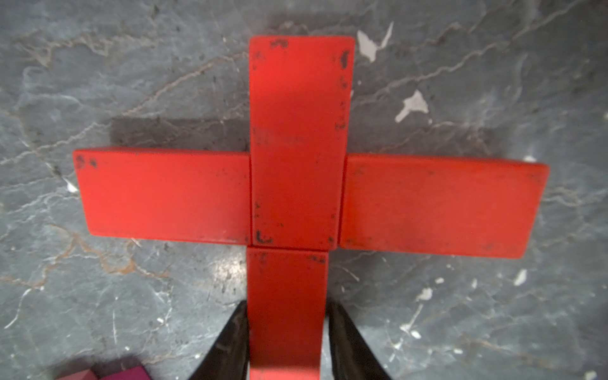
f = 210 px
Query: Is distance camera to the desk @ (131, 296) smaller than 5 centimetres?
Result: No
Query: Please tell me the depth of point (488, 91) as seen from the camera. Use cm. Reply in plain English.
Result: Measured from the camera, point (488, 91) is 7.4 centimetres away.
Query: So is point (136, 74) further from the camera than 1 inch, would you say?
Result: Yes
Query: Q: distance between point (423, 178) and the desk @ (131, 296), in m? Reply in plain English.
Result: The distance from point (423, 178) to the desk @ (131, 296) is 0.136 metres.
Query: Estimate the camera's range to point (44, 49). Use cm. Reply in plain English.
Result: From where the picture was taken, point (44, 49) is about 8.0 centimetres away.
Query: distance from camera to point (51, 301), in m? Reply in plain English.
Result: The estimated depth of point (51, 301) from the camera is 0.108 metres.
